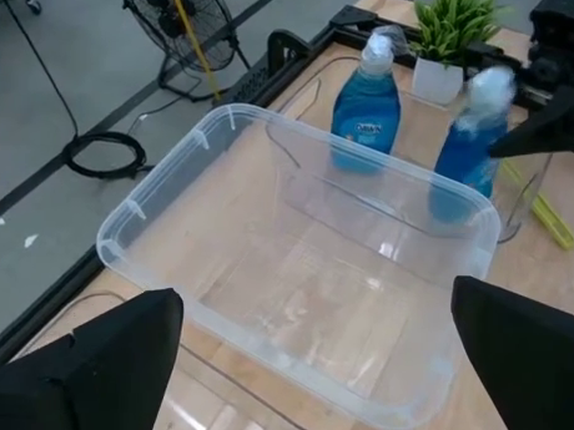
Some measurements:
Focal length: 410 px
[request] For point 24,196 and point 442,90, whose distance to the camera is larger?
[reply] Farther: point 24,196
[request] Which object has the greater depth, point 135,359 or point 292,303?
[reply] My answer is point 292,303.
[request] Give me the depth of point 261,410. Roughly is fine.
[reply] 353 mm from the camera.
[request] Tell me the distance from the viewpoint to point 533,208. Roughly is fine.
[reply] About 468 mm.
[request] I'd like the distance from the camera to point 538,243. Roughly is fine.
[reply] Point 538,243 sits about 448 mm away.
